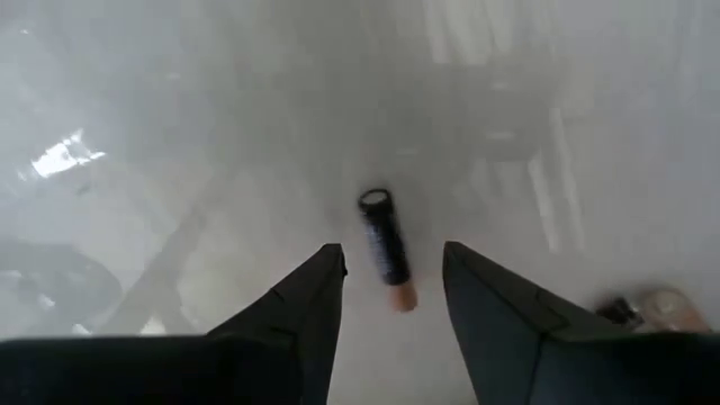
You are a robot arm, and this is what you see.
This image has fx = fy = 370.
Tell me the distance from the viewpoint to the lone battery at x=386, y=249. Tell me briefly. Around 4.6 inches.
Please tell me the depth of the spot at pixel x=128, y=108 as seen from the camera. Tell me briefly. Maybe 3.9 inches.
Would you say the spot at pixel x=640, y=113 sits under 2.3 inches away from the camera? (Y/N) N
Can you tell how far the spot at pixel x=110, y=141 is from the camera? Tell me briefly. Its depth is about 4.1 inches.
